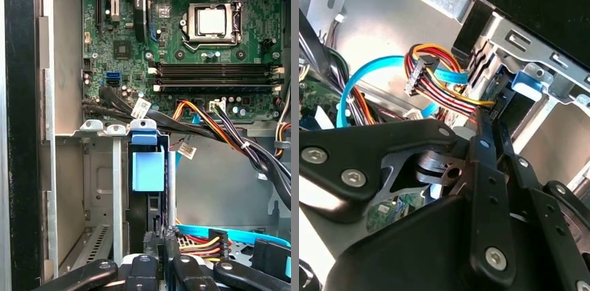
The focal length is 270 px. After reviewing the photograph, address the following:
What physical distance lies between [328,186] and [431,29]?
0.822ft

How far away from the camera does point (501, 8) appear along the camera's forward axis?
0.112 m

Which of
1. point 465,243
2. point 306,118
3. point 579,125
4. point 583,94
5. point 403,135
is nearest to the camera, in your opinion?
point 465,243

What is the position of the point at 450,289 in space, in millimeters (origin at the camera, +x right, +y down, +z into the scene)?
(1, 33, 60)

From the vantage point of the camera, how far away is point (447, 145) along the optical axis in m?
0.112

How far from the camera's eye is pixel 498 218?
7.6 centimetres

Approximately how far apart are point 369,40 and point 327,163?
0.824 feet

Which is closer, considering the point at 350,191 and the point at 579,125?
the point at 350,191

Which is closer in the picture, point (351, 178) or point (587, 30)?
point (351, 178)

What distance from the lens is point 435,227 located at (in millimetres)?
74

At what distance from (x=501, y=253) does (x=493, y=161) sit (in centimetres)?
4.9

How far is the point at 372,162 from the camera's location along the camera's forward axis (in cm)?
8.1

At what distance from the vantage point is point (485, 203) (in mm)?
80

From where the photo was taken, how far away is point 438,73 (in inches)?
7.18

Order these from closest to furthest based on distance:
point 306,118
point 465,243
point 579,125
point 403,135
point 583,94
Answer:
1. point 465,243
2. point 403,135
3. point 583,94
4. point 579,125
5. point 306,118

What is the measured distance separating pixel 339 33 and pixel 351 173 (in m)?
0.262

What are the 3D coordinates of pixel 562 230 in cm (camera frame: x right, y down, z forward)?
(3.8, 2.7, 8.2)

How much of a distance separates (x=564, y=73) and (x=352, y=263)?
12.2cm

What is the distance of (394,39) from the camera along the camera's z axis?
0.289 metres

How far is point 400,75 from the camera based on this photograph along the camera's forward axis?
30.7 cm

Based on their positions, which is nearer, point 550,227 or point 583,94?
point 550,227

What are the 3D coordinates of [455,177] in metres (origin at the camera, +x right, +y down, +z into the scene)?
(0.005, 0.014, 0.116)
